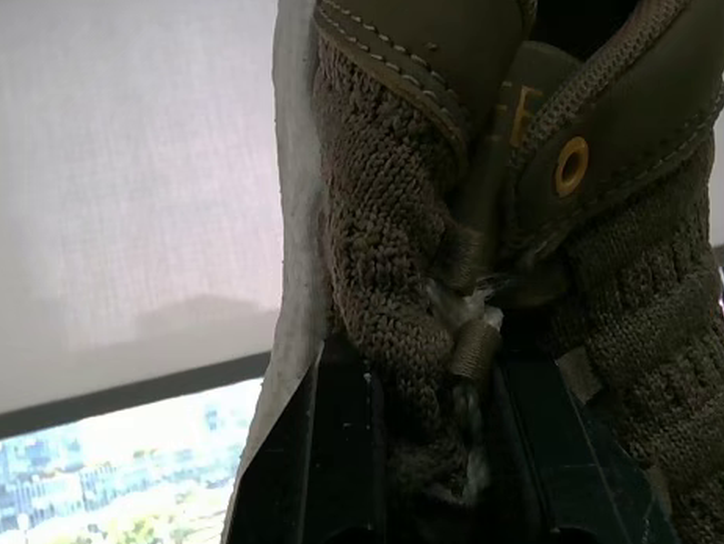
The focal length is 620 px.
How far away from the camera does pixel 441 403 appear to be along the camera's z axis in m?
0.077

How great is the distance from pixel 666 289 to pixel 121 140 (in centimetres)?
91.6

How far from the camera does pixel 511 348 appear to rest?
83mm

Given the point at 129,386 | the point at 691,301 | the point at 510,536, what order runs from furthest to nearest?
the point at 129,386 → the point at 691,301 → the point at 510,536

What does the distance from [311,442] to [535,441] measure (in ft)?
0.082

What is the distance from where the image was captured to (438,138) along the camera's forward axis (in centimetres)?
7.6

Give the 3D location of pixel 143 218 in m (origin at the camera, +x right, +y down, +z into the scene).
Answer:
(-0.310, -0.075, 0.875)

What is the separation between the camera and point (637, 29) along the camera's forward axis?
0.078 metres

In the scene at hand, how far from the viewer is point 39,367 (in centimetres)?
82.3

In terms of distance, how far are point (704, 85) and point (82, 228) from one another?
0.892 metres

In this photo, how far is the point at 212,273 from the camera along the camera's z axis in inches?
34.23

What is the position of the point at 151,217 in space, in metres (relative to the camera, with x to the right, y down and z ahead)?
(-0.299, -0.078, 0.877)

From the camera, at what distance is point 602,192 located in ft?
0.280

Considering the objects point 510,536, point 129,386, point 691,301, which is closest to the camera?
point 510,536

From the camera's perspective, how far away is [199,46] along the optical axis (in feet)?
3.084

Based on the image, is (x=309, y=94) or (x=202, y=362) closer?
(x=309, y=94)

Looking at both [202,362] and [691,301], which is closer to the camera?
[691,301]

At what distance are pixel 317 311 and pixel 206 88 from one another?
909 millimetres

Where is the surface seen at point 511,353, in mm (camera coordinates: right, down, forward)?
(20, 11, 82)

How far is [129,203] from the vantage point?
2.877ft

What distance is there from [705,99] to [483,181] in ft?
0.114

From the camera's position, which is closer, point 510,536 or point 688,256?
point 510,536
